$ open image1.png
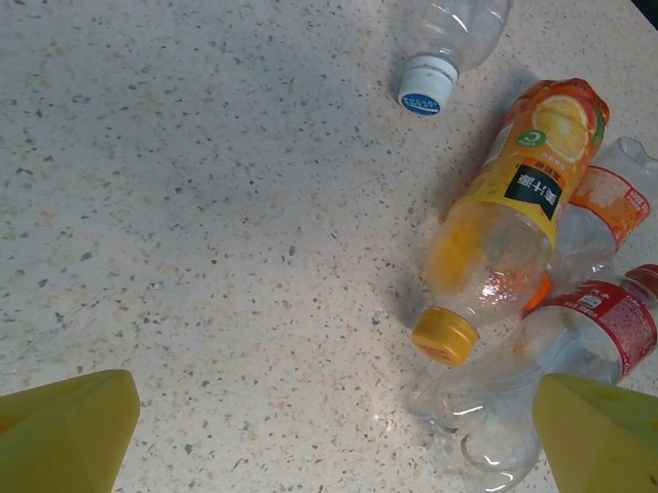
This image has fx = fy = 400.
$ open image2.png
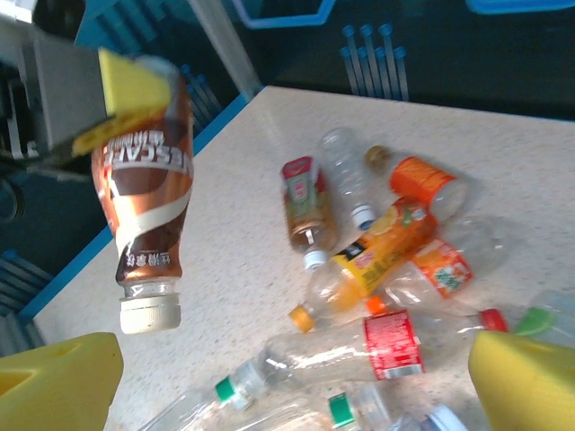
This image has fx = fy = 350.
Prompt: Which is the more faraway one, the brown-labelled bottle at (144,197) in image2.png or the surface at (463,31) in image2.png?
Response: Farther: the surface at (463,31) in image2.png

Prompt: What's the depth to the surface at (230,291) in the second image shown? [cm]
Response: 51.3 centimetres or so.

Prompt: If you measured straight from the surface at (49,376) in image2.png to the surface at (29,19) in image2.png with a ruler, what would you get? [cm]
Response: My estimate is 23.1 centimetres.

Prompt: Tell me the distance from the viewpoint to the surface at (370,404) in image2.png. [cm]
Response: About 31.4 centimetres.

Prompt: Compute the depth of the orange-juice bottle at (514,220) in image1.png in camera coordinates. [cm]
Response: 21.1 centimetres, roughly.

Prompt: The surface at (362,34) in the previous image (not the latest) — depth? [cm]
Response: That's 25.1 centimetres.

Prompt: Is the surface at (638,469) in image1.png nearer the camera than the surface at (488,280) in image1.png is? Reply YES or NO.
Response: YES

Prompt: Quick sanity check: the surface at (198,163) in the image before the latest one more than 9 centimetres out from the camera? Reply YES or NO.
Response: YES

